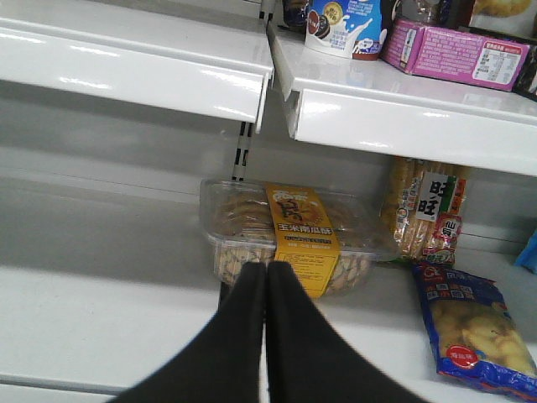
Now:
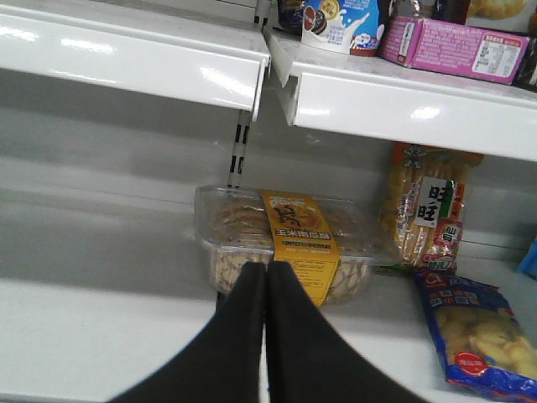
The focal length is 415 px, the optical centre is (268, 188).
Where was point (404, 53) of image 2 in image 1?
[406, 60]
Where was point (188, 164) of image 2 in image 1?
[193, 155]
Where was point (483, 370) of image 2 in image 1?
[473, 363]
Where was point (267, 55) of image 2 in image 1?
[270, 68]
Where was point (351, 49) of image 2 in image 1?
[354, 54]
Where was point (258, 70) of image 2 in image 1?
[261, 84]
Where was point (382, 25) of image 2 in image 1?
[384, 30]
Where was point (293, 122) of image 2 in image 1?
[294, 136]
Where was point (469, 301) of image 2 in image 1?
[464, 295]
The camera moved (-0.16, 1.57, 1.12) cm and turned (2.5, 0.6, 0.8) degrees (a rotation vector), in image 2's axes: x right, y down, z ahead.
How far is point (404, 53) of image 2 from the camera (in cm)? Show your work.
Same point in image 1: (406, 60)
Lens distortion: small
Corrected for the turn = (406, 60) rotated by (-2.5, -0.6, -0.8) degrees = (398, 78)
Parallax in y = 78 - 53 = 25 px
Pixels from centre = 78 - 188 = -110 px
Depth = (focal length · move down - pixels from centre · move ahead) / parallax = (415 · 1.57 - (-110) · 1.12) / 25 = (651.55 - (-123.2)) / 25 = 774.75 / 25 = 31.0 cm
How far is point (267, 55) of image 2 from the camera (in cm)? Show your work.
Same point in image 1: (270, 68)
Lens distortion: small
Corrected for the turn = (270, 68) rotated by (-2.5, -0.6, -0.8) degrees = (264, 87)
Parallax in y = 87 - 55 = 32 px
Pixels from centre = 87 - 188 = -101 px
Depth = (focal length · move down - pixels from centre · move ahead) / parallax = (415 · 1.57 - (-101) · 1.12) / 32 = (651.55 - (-113.12)) / 32 = 764.67 / 32 = 23.9 cm
